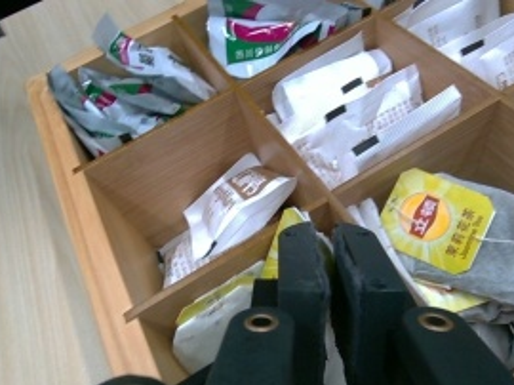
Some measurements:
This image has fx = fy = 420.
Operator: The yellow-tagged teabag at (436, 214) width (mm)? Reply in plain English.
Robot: Side to side, the width of the yellow-tagged teabag at (436, 214) is about 31mm.
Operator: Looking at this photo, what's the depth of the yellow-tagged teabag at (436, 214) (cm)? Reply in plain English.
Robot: The estimated depth of the yellow-tagged teabag at (436, 214) from the camera is 13.4cm.
